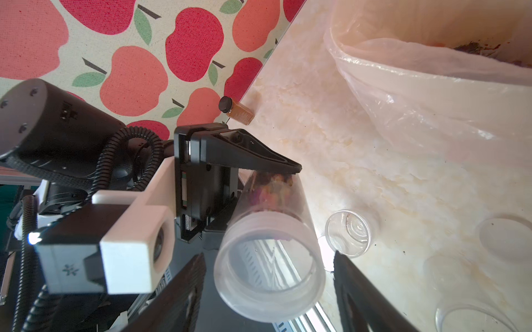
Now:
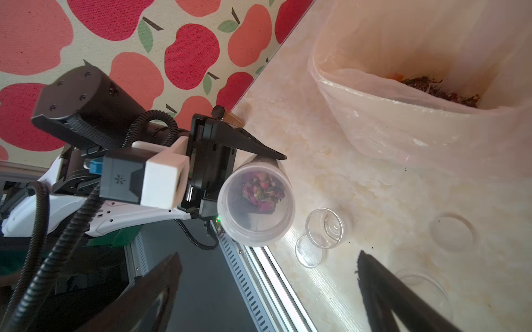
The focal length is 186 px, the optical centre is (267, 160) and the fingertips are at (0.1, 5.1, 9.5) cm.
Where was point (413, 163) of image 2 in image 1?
[462, 155]
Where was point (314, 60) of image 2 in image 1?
[332, 32]
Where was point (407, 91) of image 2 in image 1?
[474, 61]
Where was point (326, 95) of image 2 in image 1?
[349, 76]
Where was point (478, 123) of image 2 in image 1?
out of view
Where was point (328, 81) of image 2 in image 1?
[352, 57]
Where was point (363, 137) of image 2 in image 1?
[400, 128]
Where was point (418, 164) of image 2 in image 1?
[469, 156]
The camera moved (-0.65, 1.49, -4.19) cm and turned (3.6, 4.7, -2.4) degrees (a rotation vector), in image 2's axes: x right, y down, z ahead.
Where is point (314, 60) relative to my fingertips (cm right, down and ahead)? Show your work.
Match in image 1: (332, 32)
Lens distortion: small
Without the rotation = (332, 32) rotated by (-3.6, -4.7, 2.4) degrees = (318, 54)
Disparity in y = 54 − 60 = -6 px, too small to triangulate
Depth by eye ≈ 23.0 cm
Right of the camera ≈ 5.8 cm
Down from the camera ≈ -11.5 cm
From the fingertips = (right, down, depth) − fingertips = (5.8, -11.5, 23.0) − (0.1, 5.1, 9.5) = (5.7, -16.6, 13.5) cm
Would the fingertips close on that exact spot? no
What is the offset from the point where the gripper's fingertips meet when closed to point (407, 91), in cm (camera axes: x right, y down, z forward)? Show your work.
Match in image 1: (474, 61)
Lens distortion: small
Without the rotation = (474, 61) rotated by (-3.6, -4.7, 2.4) degrees = (441, 90)
Disparity in x = 441 − 407 = 34 px
Pixels from centre = 441 − 267 = 174 px
Depth = (focal length × move right − pixels from centre × move ahead) / disparity = (186 × (-0.65) − 174 × (-4.19)) / 34 = (-120.9 − (-729.06)) / 34 = 608.16 / 34 = 17.9 cm
Right of the camera ≈ 13.5 cm
Down from the camera ≈ -6.2 cm
From the fingertips = (right, down, depth) − fingertips = (13.5, -6.2, 17.9) − (0.1, 5.1, 9.5) = (13.4, -11.3, 8.4) cm
Would the fingertips close on that exact spot? no
